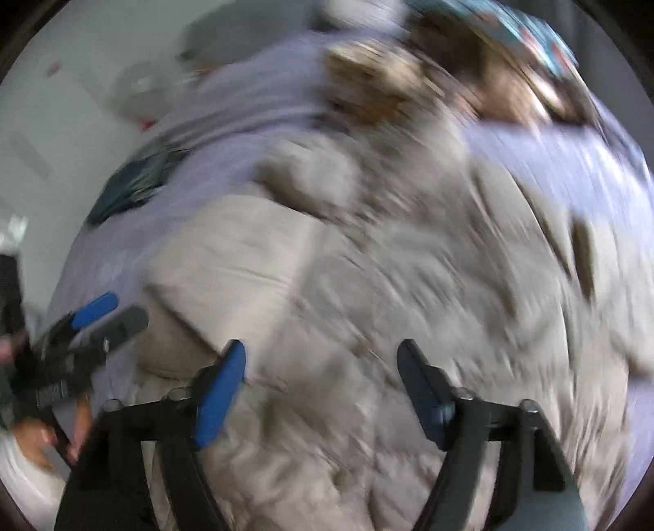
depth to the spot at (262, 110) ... 47.1 cm
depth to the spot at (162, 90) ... 113.3 cm
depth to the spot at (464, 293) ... 15.8 cm
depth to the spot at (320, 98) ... 43.1 cm
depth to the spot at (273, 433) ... 16.7 cm
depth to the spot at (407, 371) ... 9.5 cm
